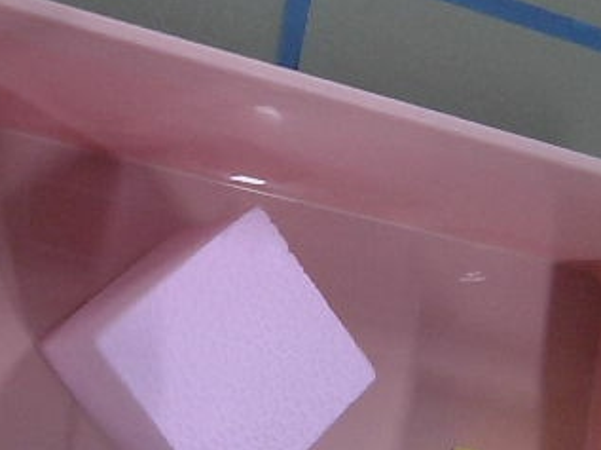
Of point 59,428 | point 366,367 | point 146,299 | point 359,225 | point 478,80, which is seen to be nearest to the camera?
point 146,299

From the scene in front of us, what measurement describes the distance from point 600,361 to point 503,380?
45 millimetres

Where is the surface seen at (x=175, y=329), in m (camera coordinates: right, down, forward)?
(-0.033, 0.028, 0.232)

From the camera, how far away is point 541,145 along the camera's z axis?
0.788 ft

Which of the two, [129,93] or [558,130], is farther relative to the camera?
[558,130]

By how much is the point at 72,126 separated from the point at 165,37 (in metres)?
0.079

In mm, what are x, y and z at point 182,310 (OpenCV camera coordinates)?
(-31, 23, 234)

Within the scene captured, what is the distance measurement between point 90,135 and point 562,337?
20.6 cm

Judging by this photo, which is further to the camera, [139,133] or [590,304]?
[590,304]

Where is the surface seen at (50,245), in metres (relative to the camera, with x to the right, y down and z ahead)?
(-0.081, 0.007, 0.279)

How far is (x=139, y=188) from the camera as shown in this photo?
293 millimetres

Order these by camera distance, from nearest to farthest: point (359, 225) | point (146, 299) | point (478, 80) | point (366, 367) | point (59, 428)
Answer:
point (146, 299), point (366, 367), point (59, 428), point (359, 225), point (478, 80)

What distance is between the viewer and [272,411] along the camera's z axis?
24.3 centimetres

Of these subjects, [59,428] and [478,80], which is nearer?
[59,428]

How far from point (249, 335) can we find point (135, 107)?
0.230 ft

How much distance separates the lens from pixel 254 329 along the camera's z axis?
0.795 feet

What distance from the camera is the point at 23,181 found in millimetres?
276

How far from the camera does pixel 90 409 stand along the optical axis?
0.911ft

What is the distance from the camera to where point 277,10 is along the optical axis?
325mm

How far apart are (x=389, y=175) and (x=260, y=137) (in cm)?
4.6

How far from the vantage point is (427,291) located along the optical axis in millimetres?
340

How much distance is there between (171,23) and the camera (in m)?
0.307

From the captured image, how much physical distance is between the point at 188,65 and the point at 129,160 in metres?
0.095
